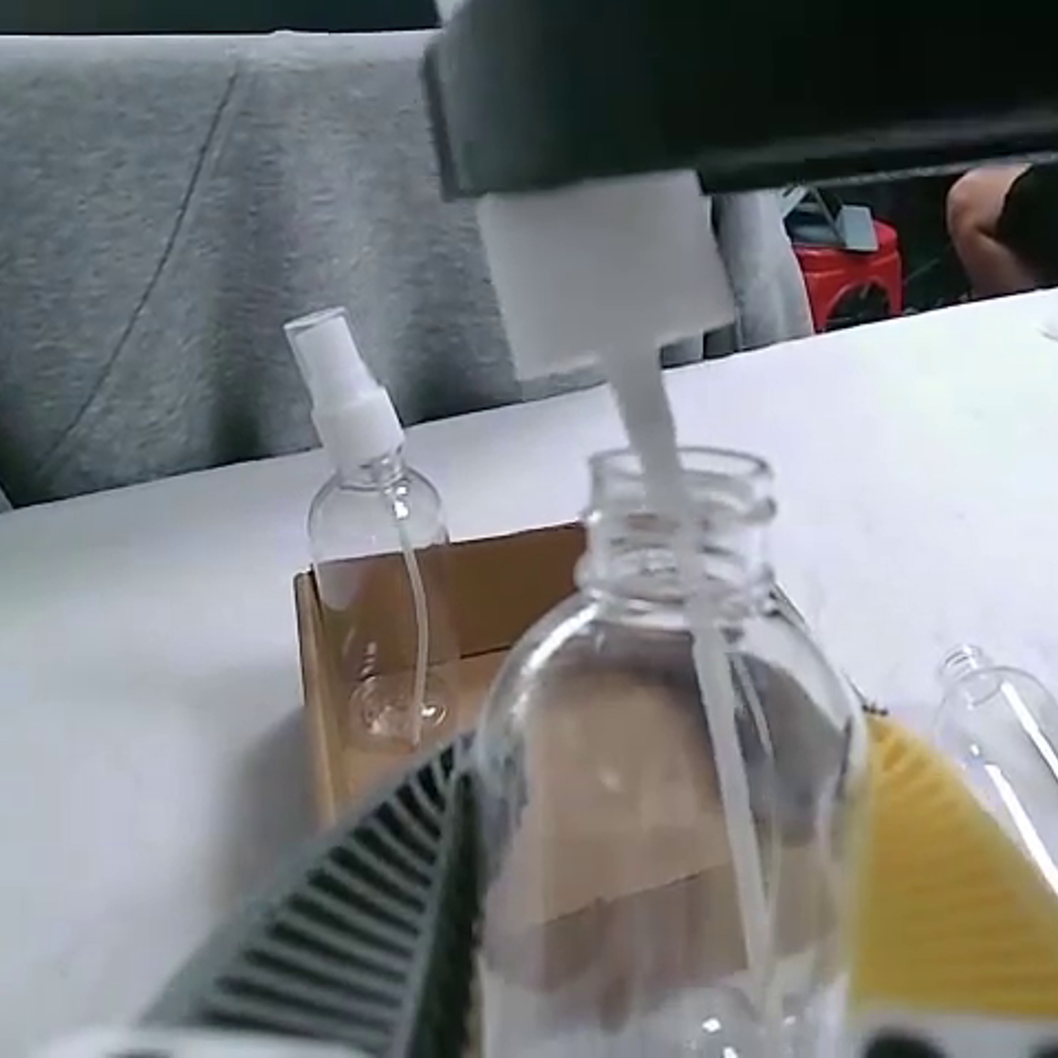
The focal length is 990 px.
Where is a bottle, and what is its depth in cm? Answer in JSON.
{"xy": [375, 516], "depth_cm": 31.6}
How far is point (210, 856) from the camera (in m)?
0.340
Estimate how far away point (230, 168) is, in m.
0.467
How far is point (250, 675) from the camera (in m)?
0.416
